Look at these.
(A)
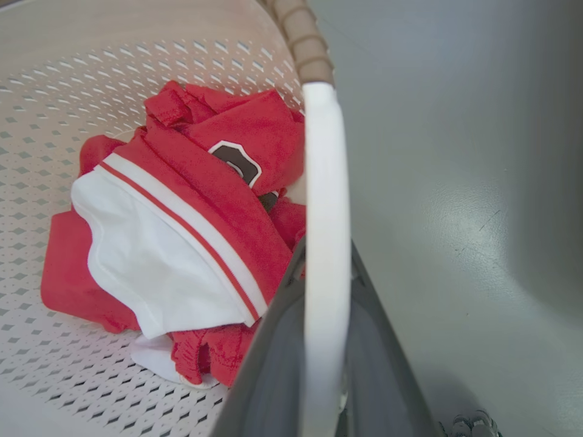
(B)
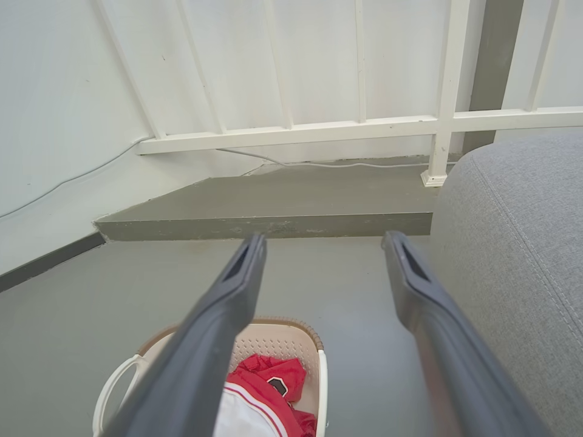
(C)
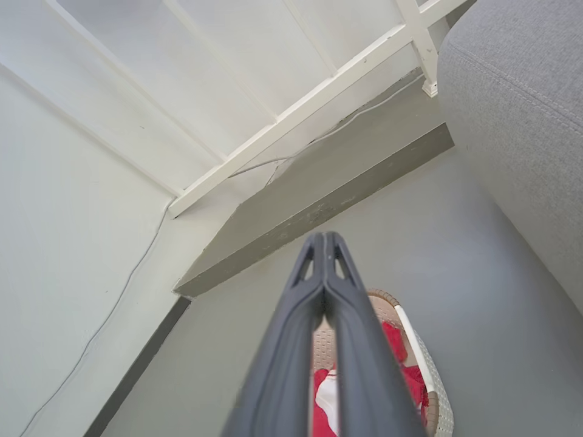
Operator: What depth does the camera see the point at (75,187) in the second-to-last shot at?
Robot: 86.7 centimetres.
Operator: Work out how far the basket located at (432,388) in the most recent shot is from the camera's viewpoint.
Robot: 30.6 centimetres.
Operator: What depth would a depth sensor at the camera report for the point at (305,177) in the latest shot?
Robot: 90.8 centimetres.
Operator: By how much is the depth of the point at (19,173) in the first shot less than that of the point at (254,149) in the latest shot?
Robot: 58.8 centimetres.
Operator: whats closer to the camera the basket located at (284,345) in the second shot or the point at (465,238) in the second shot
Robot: The point at (465,238) in the second shot.
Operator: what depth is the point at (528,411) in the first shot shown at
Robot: 30.9 centimetres.
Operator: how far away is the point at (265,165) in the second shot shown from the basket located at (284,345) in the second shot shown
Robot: 75.0 centimetres.
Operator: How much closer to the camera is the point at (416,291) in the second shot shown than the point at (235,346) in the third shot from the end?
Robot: 11.0 centimetres.
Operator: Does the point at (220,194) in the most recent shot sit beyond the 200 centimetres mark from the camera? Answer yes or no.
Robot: No.
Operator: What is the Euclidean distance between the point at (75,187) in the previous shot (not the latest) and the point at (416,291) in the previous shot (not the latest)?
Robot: 102.0 centimetres.
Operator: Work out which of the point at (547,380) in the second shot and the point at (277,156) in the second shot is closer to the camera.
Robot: The point at (547,380) in the second shot.
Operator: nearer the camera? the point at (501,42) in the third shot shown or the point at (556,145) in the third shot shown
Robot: The point at (556,145) in the third shot shown.
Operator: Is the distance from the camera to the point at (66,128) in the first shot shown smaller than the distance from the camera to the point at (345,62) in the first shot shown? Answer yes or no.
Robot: Yes.
